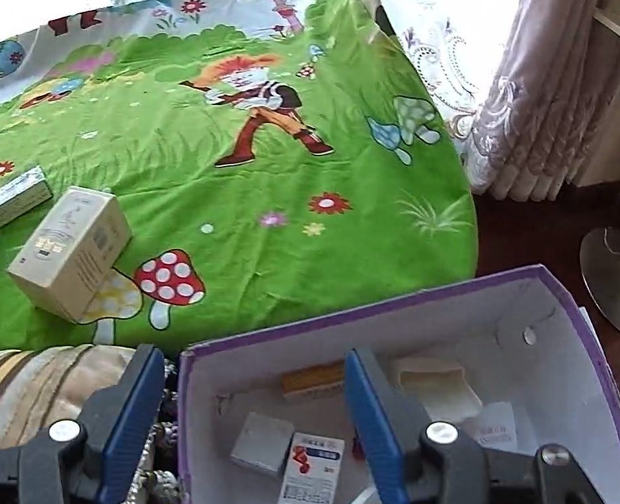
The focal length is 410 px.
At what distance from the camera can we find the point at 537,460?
2.74 inches

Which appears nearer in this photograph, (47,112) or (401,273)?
(401,273)

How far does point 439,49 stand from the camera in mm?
921

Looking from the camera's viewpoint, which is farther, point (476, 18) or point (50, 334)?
point (476, 18)

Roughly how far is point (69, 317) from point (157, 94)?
338 millimetres

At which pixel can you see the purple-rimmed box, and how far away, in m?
(579,338), 0.278 m

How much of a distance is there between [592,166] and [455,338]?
3.752 feet

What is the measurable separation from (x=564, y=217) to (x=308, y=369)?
4.026ft

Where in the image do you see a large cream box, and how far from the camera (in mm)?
(74,251), 258 mm

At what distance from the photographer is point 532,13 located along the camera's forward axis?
0.689 meters

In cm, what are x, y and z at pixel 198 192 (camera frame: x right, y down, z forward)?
(-10.1, -5.5, 36.1)

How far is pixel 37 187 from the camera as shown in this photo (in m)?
0.342

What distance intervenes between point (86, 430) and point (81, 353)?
0.192 metres

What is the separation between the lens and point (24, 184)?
1.108 ft

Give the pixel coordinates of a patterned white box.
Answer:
[18, 195]

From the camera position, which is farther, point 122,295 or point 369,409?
point 122,295

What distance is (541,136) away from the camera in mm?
916

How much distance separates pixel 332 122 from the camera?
43.8 cm

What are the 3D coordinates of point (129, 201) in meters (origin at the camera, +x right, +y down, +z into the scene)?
(-0.169, -0.048, 0.356)

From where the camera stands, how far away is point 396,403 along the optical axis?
92 millimetres
